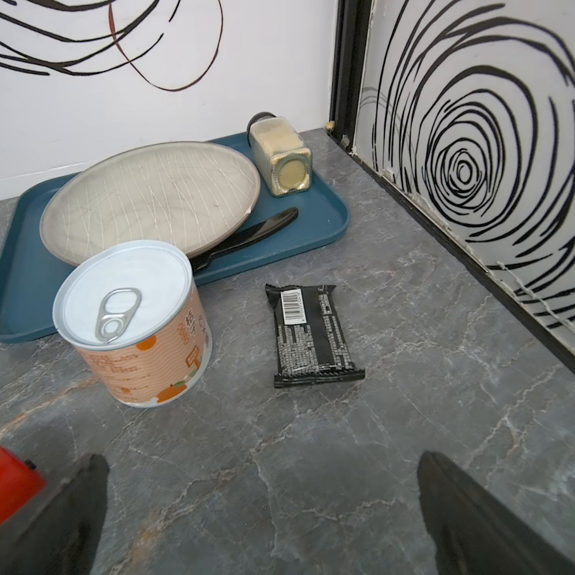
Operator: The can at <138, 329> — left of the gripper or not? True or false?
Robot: true
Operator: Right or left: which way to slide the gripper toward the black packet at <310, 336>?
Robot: right
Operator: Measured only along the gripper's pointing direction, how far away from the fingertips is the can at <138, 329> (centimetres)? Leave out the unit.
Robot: 7.3
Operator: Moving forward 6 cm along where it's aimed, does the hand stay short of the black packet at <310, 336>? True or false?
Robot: true
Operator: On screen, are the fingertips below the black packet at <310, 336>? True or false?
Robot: true
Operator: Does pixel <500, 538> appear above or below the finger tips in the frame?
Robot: below
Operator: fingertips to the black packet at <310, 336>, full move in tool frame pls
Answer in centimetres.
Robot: 2.8 right, 3.1 down, 10.9 forward
